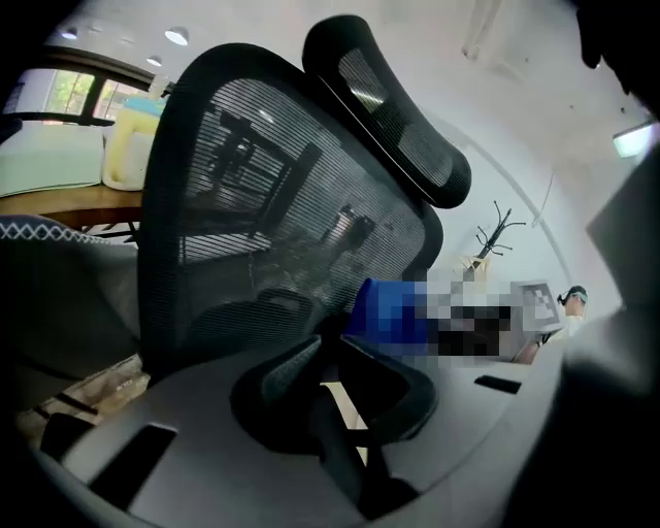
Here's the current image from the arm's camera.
Quick check: how far is the spot at pixel (408, 238) from the spot at pixel (328, 210)?
A) 20.2 cm
B) 35.5 cm

A

For this photo, is the spot at pixel (187, 223) or the spot at pixel (315, 289) closer to the camera?
A) the spot at pixel (187, 223)
B) the spot at pixel (315, 289)

A

The spot at pixel (382, 174) — depth?
A) 42.5 cm
B) 22.2 cm

B

how far apart the spot at pixel (187, 223) and the spot at pixel (382, 174)
A) 27.1 cm
B) 17.5 cm
C) 42.0 cm

A

Measure the straight-line distance from the spot at pixel (315, 289) to the spot at pixel (442, 178).
A) 31.1 cm
B) 14.3 cm
C) 67.4 cm
D) 146.1 cm

A

